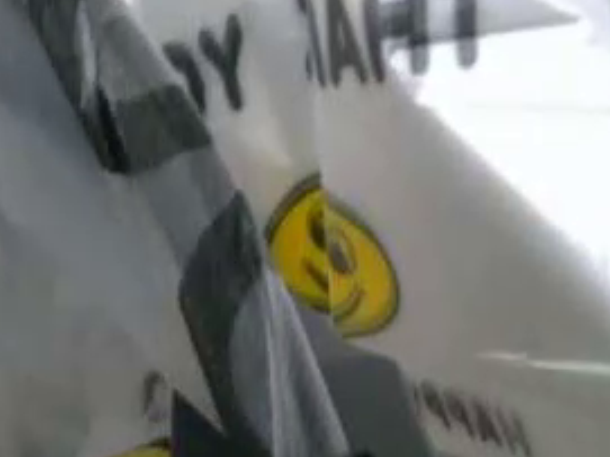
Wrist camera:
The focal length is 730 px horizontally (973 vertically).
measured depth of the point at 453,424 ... 33.2 centimeters
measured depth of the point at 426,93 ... 28.9 centimeters
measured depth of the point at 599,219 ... 26.6 centimeters
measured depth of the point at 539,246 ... 27.2 centimeters
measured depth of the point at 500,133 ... 27.7 centimeters
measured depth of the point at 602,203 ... 26.6 centimeters
